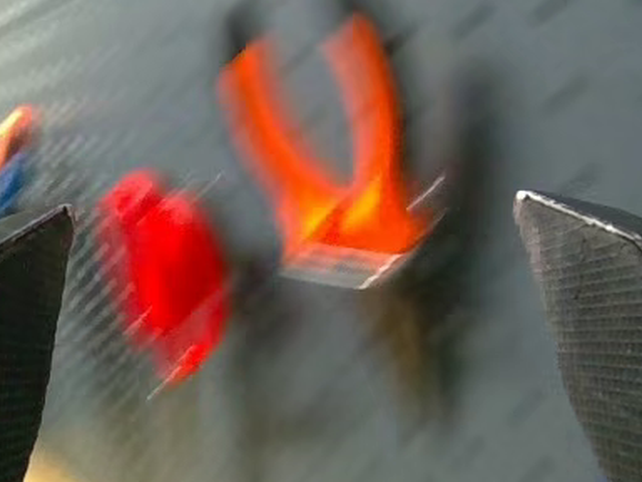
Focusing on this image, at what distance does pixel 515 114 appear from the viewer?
20.4 cm

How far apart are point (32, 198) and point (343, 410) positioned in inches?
9.59

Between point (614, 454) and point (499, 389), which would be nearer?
point (614, 454)

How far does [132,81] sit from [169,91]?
32 millimetres

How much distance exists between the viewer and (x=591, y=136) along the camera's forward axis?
7.63 inches

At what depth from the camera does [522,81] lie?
7.89 inches

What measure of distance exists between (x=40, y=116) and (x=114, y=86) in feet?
0.312

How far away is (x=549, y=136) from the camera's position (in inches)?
7.89

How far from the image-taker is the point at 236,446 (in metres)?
0.344

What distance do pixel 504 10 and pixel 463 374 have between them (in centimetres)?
11.9

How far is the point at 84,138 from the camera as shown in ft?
1.220

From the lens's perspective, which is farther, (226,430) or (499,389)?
(226,430)

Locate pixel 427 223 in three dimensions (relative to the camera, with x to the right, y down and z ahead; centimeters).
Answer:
(3.4, -0.6, 22.2)

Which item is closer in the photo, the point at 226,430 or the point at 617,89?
the point at 617,89

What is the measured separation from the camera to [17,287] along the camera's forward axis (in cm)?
7.5

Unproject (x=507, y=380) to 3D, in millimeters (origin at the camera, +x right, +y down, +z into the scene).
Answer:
(59, 44, 226)

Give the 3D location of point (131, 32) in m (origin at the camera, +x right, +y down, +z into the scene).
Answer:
(-0.096, -0.105, 0.318)

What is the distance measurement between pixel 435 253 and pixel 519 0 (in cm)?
8.2

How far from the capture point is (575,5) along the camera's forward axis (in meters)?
0.186

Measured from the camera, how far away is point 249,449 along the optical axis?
33.6 cm

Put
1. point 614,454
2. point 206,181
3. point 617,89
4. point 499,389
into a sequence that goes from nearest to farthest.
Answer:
point 614,454 → point 617,89 → point 499,389 → point 206,181

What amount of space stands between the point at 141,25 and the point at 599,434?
284mm

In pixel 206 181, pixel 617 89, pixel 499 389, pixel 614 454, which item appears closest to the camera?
pixel 614 454
